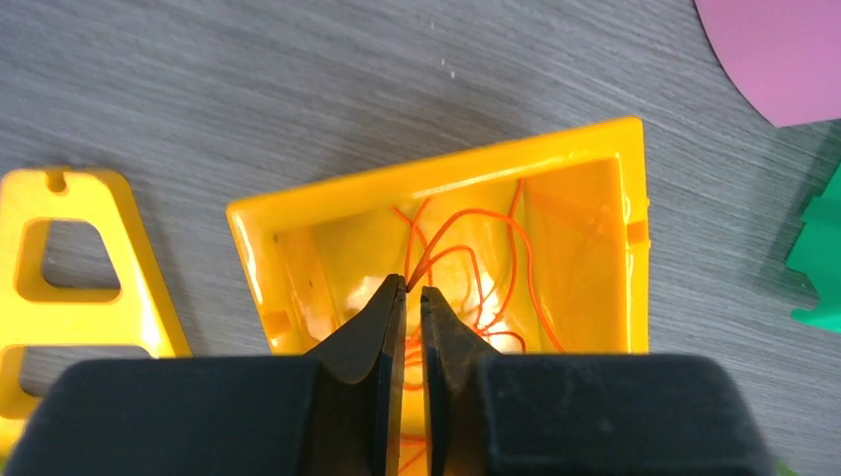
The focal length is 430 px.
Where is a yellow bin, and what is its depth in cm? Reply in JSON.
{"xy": [588, 293], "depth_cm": 15.3}
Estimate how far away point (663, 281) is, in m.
0.232
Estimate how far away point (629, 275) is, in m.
0.134
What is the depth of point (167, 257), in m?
0.185
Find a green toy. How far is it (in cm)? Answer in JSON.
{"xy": [813, 260], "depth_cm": 22.5}
